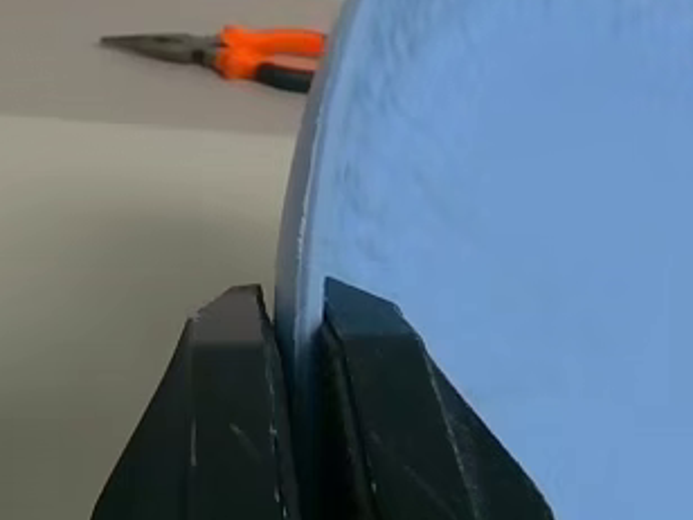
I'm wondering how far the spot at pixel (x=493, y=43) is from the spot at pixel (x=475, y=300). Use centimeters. Approximately 4.4 cm.
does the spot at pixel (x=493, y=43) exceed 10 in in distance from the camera No
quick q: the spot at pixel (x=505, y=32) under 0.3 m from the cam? Yes
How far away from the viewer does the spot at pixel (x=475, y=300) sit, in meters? Roughly 0.131 m.
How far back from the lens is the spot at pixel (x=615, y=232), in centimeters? It's about 15.8 cm away.
